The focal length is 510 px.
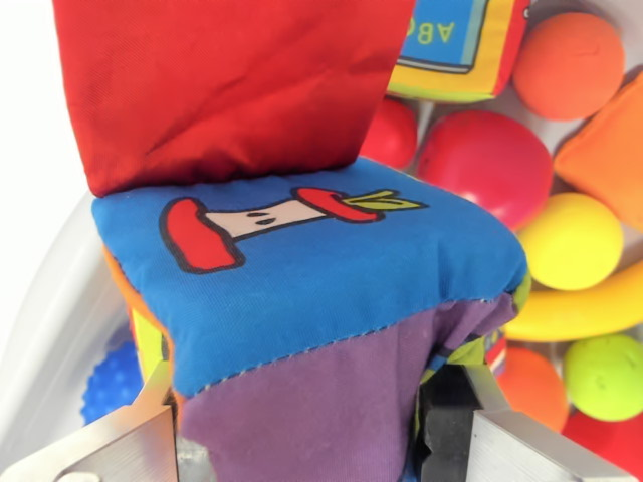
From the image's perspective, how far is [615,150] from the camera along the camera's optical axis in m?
0.32

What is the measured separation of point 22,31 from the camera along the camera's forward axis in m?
0.32

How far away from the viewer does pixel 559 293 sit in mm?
356

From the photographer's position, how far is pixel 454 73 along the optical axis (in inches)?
10.06

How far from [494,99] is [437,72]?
0.09 m

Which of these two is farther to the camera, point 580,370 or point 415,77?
point 580,370

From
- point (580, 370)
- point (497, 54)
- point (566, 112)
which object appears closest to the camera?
point (497, 54)

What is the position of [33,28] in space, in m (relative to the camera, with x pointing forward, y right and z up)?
(0.321, -0.185, 0.134)

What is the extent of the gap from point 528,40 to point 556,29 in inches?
0.60

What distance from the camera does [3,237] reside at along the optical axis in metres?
0.36

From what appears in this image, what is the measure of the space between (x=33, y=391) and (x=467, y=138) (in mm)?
291

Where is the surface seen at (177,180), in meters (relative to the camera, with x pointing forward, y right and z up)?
(0.105, -0.031, 0.013)

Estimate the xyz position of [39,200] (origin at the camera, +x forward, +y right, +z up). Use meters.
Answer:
(0.356, -0.201, 0.029)

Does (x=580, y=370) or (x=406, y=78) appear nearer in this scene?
(x=406, y=78)

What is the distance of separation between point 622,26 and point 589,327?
0.630 feet

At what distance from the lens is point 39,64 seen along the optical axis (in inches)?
12.90

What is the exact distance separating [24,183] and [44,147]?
0.101 ft

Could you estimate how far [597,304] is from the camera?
34.7cm

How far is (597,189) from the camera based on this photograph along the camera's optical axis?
32.1 centimetres

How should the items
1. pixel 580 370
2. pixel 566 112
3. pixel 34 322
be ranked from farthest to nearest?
pixel 580 370 > pixel 566 112 > pixel 34 322

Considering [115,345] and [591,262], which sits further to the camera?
[115,345]

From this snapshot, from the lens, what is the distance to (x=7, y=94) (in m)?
0.33

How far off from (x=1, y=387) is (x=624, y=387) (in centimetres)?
38.1
